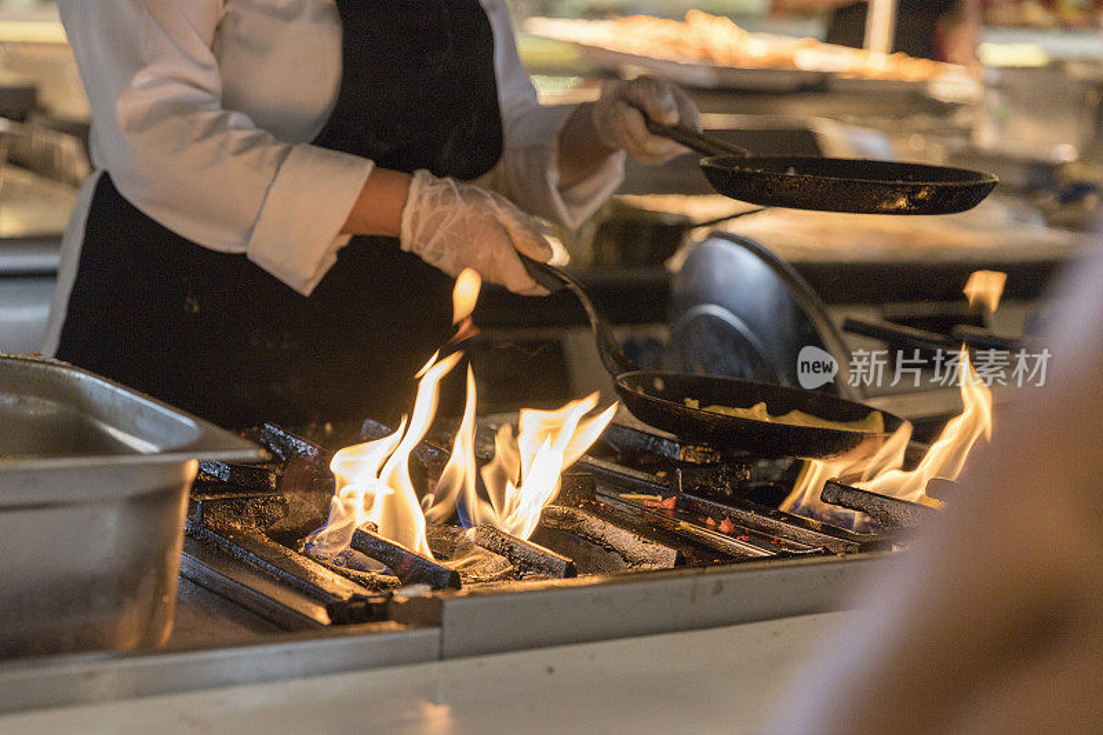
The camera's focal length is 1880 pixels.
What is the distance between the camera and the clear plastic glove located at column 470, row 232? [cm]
Maybe 162.5 centimetres.

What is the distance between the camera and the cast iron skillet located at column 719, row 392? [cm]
Maybe 161.9 centimetres.

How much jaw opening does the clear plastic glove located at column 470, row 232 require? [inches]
3.2 inches

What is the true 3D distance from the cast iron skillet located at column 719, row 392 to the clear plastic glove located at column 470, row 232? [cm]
Estimated: 25.5 centimetres.

